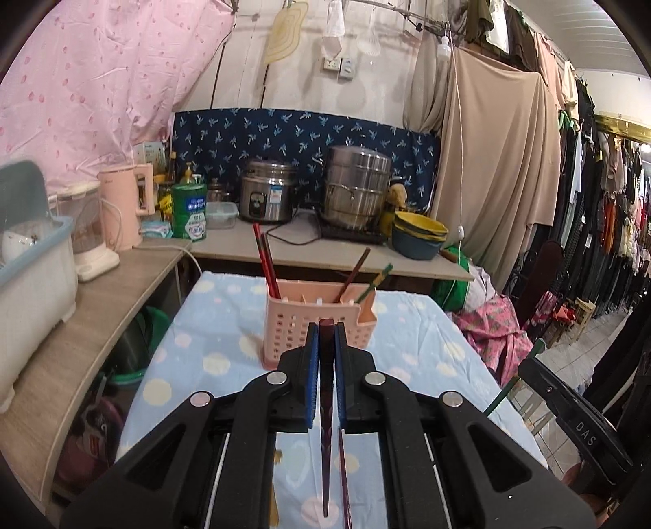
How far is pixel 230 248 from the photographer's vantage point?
2.525ft

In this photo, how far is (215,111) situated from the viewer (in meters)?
1.002

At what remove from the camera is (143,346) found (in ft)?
1.885

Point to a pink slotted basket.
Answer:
(301, 326)

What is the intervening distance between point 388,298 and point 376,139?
0.888m

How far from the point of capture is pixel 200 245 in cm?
74.4

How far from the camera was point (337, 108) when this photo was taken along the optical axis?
3.853 ft

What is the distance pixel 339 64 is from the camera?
1.031m

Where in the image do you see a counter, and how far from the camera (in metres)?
(326, 252), 0.861 metres

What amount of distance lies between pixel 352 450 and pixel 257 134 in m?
1.273

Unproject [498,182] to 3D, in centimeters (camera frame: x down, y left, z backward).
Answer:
(-45.9, -97.2, -111.4)

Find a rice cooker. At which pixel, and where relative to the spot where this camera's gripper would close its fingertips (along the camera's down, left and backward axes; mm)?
[267,195], offset (-305, 235, -823)

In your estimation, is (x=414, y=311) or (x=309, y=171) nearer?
(x=414, y=311)

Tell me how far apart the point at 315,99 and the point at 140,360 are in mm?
1400

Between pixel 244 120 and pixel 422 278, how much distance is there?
3.680 feet

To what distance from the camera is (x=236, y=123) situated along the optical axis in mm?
1052

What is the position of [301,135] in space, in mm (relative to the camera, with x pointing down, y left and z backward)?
(-634, 123, -1117)

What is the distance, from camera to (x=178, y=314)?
1.522ft

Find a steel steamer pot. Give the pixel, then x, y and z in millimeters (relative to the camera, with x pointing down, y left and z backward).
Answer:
(356,187), at (-284, -113, -903)

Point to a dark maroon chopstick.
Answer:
[326,407]

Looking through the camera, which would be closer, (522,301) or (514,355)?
(514,355)

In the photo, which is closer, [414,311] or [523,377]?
[523,377]
